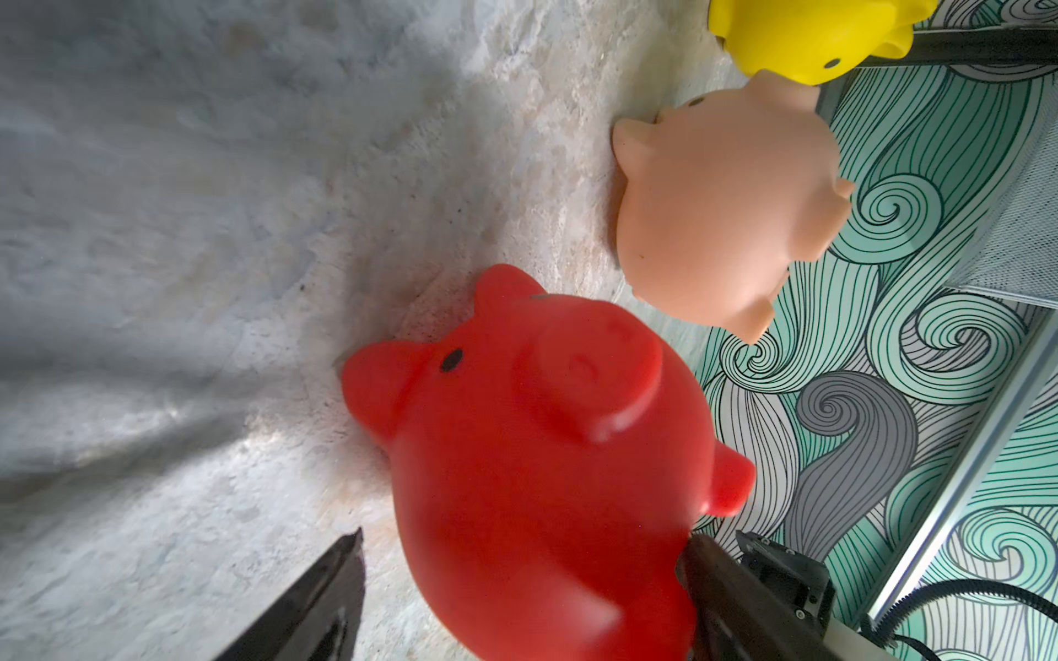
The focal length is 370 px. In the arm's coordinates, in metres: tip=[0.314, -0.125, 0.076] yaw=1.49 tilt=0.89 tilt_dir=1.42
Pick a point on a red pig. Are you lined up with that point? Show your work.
Red pig: at (541, 423)
Where the gripper would land if lowered straight down: (521, 546)
Error right in the picture ~ 0.006 m
Error up in the picture ~ 0.034 m
Picture right, in the arm's axes = (cos(yaw), sin(yaw)) = (cos(1.49), sin(1.49)) = (0.081, 0.997)
Picture up, in the arm's axes = (-sin(yaw), cos(yaw)) = (-0.997, 0.081)
Move = error right * picture right + error up * picture up = 0.006 * (0.081, 0.997) + 0.034 * (-0.997, 0.081) = (-0.033, 0.009) m
Target = tip + move = (0.314, -0.125) + (-0.033, 0.009) = (0.281, -0.116) m
Distance to move = sqrt((-0.033)**2 + 0.009**2) = 0.034 m
Lined up (within 0.02 m)? 0.034 >= 0.02, so no
